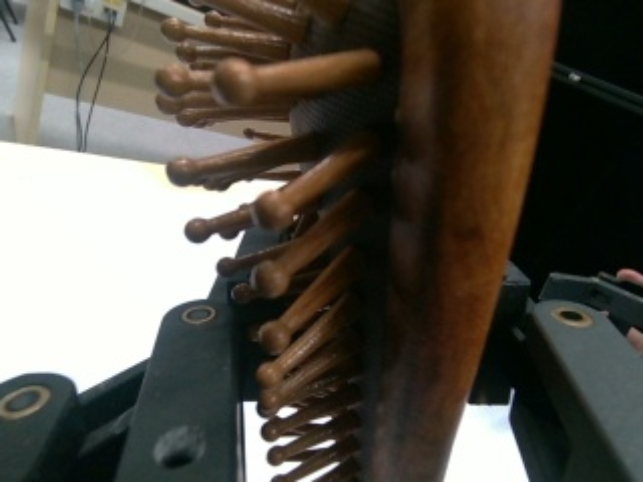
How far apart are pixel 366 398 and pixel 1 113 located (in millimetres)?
2287

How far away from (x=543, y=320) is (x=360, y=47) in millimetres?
55

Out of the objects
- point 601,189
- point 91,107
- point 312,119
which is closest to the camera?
point 312,119

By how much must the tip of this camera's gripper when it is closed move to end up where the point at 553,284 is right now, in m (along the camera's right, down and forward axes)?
(0.193, 0.036, 0.269)

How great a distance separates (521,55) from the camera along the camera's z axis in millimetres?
46

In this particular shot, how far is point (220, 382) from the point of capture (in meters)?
0.062

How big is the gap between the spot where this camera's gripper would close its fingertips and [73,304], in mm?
247

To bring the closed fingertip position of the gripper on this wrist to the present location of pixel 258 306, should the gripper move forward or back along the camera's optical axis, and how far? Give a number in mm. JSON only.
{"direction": "back", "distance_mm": 28}

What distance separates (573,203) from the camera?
3.942 ft

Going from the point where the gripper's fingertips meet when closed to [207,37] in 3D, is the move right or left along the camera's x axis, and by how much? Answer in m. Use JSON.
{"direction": "left", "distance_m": 0.029}

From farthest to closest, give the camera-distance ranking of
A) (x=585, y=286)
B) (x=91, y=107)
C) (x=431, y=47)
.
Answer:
1. (x=91, y=107)
2. (x=585, y=286)
3. (x=431, y=47)

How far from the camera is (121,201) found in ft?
1.337

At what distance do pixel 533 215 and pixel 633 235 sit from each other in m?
0.247

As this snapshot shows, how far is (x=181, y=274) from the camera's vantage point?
0.358m

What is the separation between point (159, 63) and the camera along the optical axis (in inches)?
57.36

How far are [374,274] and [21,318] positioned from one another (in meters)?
0.271

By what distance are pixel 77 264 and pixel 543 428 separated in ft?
1.065

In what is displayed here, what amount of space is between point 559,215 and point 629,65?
408 millimetres

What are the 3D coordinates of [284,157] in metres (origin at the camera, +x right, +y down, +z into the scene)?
(-0.006, -0.014, 0.071)

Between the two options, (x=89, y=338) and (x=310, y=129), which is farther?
(x=89, y=338)

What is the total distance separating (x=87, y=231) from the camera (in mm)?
351

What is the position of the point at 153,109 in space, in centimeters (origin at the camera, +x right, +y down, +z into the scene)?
(-59.9, -46.9, 153.9)

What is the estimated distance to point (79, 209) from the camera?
1.213 ft

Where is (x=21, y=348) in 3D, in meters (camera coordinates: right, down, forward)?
(-0.171, 0.061, 0.243)

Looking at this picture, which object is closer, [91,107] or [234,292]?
[234,292]

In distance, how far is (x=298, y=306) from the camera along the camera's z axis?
71 mm

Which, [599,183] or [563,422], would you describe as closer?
[563,422]
